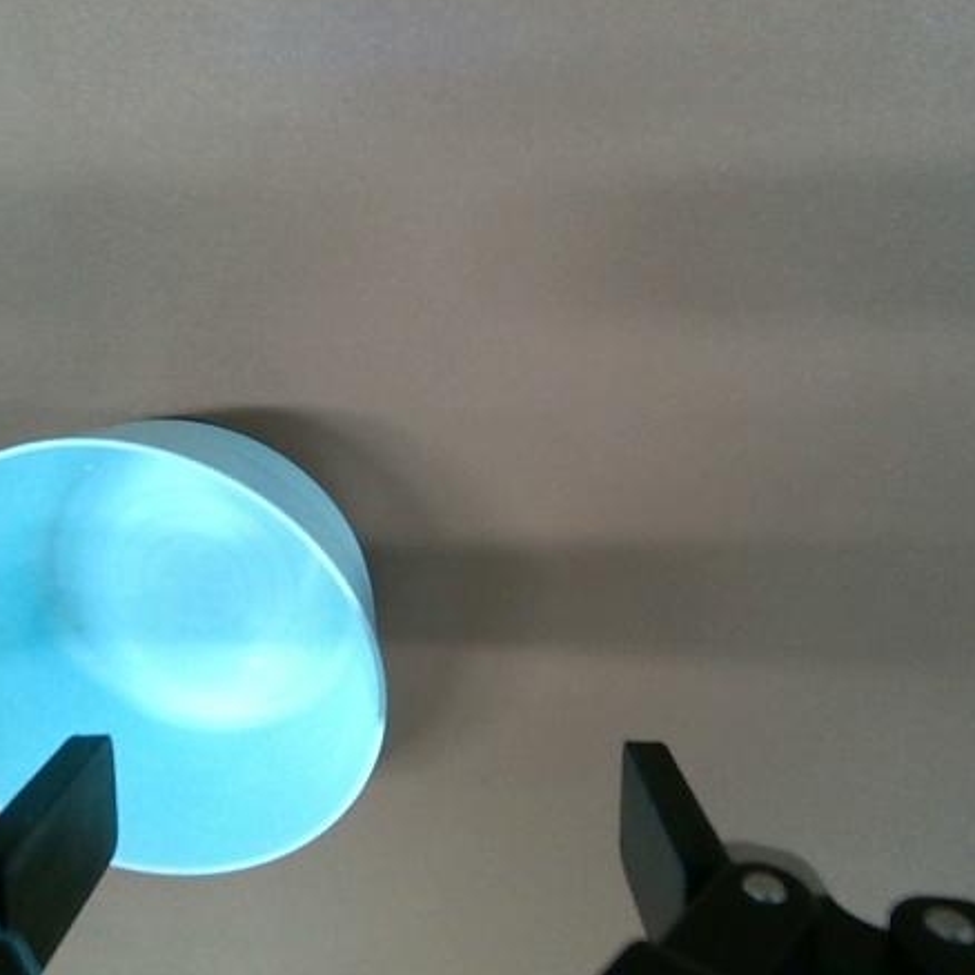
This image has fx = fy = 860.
Along the line the hand is pointing, how far ahead of the fingertips does the blue bowl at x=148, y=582 lie?
Options: 4.0 centimetres | 7.6 centimetres
7.6 centimetres
Quick one: lateral offset from the jaws to the blue bowl?
Options: 6.7 centimetres left | 6.7 centimetres right
6.7 centimetres left
